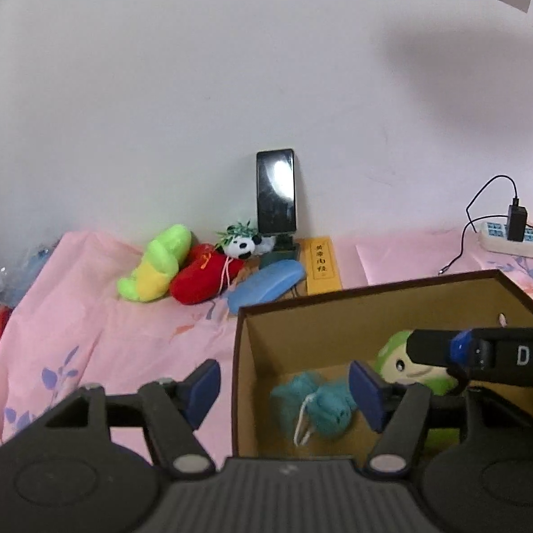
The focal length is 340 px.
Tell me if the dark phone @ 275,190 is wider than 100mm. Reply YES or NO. NO
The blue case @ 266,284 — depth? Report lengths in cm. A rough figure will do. 49cm
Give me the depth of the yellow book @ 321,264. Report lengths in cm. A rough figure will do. 59cm
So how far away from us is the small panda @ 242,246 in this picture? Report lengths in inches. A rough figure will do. 23in
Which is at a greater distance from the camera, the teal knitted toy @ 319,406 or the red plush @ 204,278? The red plush
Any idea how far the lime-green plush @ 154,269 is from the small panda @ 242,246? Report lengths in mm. 156mm
